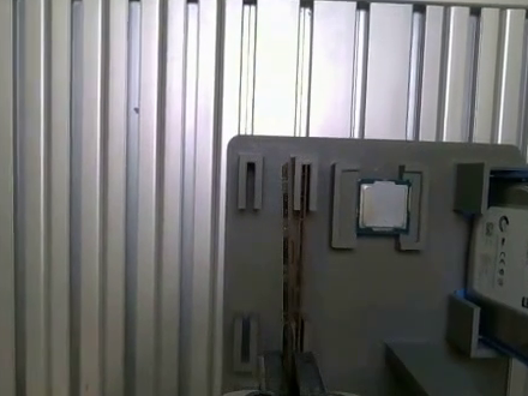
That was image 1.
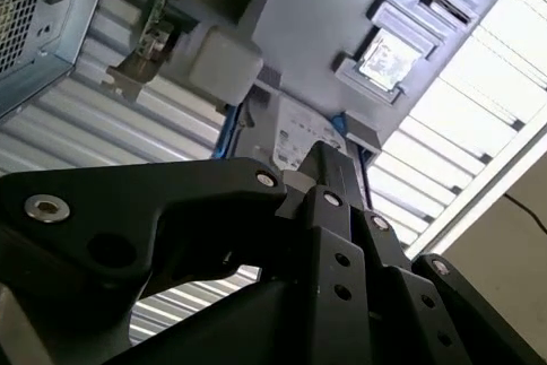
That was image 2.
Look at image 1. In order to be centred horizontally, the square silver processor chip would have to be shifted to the left.
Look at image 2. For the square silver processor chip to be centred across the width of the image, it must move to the left.
